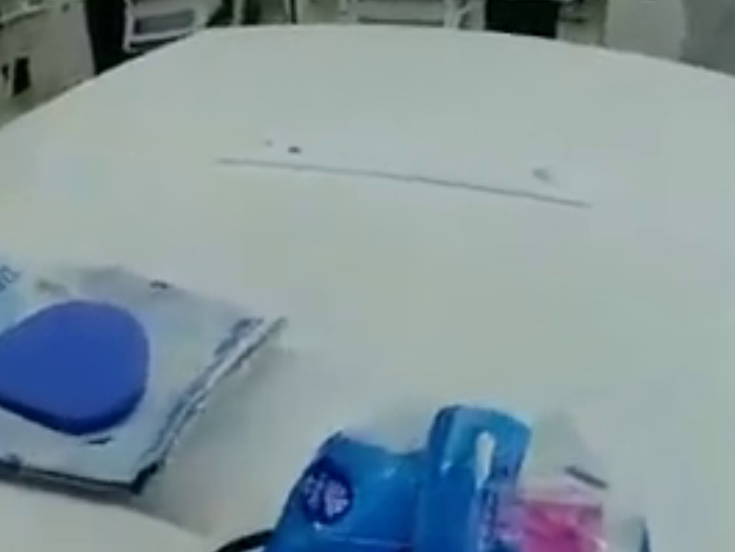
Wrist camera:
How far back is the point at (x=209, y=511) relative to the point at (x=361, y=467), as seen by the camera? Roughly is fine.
~0.04 m
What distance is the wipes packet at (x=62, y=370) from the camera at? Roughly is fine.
~0.26 m
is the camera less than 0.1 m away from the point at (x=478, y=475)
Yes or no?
no
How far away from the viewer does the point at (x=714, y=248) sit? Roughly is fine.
~0.34 m
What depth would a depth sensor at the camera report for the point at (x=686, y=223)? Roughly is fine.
~0.37 m
